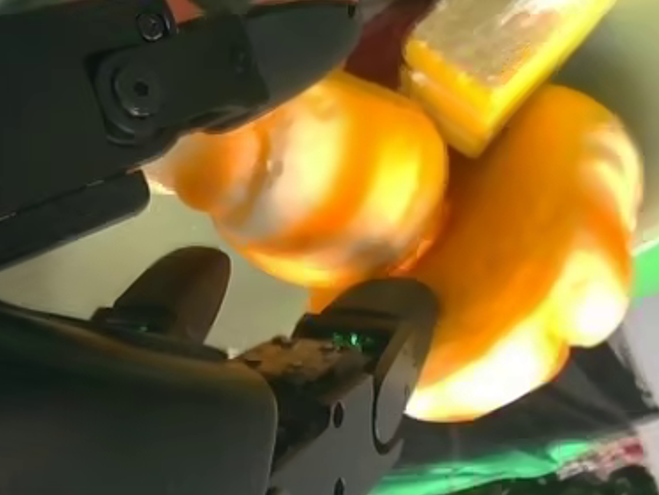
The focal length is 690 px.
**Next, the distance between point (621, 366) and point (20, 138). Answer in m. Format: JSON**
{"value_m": 1.161}

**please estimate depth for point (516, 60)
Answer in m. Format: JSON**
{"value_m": 0.176}

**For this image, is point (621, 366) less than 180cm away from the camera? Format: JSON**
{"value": true}

